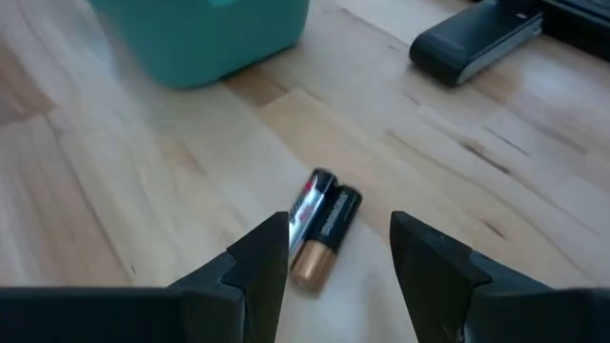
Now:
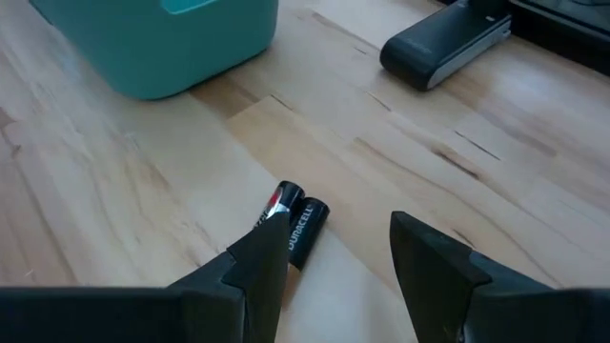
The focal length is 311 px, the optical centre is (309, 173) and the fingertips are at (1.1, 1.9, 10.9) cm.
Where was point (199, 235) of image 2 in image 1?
[234, 219]
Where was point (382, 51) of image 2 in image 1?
[412, 47]
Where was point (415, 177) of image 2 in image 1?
[445, 170]
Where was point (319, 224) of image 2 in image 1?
[353, 210]
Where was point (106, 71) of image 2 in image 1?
[144, 59]
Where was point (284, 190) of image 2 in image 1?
[318, 176]
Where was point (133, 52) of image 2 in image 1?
[172, 41]
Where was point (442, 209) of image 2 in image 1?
[472, 201]
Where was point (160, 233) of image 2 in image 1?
[196, 216]
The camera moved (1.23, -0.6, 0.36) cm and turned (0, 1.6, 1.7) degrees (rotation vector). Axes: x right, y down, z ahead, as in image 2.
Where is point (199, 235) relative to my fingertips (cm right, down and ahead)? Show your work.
In image 1: (234, 219)
Lens distortion: small
With the camera's turn undone = (234, 219) rotated by (0, -1.6, -1.7) degrees = (226, 222)
Parallax in x = 226 - 199 = 27 px
Pixels from centre = 226 - 309 = -83 px
Depth = (focal length × move right - pixels from centre × move ahead) / parallax = (311 × 1.23 - (-83) × 0.36) / 27 = (382.53 - (-29.88)) / 27 = 412.41 / 27 = 15.3 cm
Right of the camera = (x - centre x) × depth / focal length = (199 - 309) × 15.3 / 311 = -5.4 cm
Down from the camera = (y - centre y) × depth / focal length = (235 - 173) × 15.3 / 311 = 3.1 cm
From the fingertips = (right, down, depth) - fingertips = (-5.4, 3.1, 15.3) - (1.1, 1.9, 10.9) = (-6.5, 1.2, 4.4) cm
Is that point where the fingertips would close? no
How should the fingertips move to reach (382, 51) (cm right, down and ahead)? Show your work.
In image 1: (412, 47)
Lens distortion: small
With the camera's turn undone = (412, 47) rotated by (0, -1.6, -1.7) degrees = (399, 45)
Parallax in x = 399 - 382 = 17 px
Pixels from centre = 399 - 309 = 90 px
Depth = (focal length × move right - pixels from centre × move ahead) / parallax = (311 × 1.23 - 90 × 0.36) / 17 = (382.53 - 32.4) / 17 = 350.13 / 17 = 20.6 cm
Right of the camera = (x - centre x) × depth / focal length = (382 - 309) × 20.6 / 311 = 4.8 cm
Down from the camera = (y - centre y) × depth / focal length = (51 - 173) × 20.6 / 311 = -8.1 cm
From the fingertips = (right, down, depth) - fingertips = (4.8, -8.1, 20.6) - (1.1, 1.9, 10.9) = (3.7, -10.0, 9.7) cm
Is that point where the fingertips would close? no
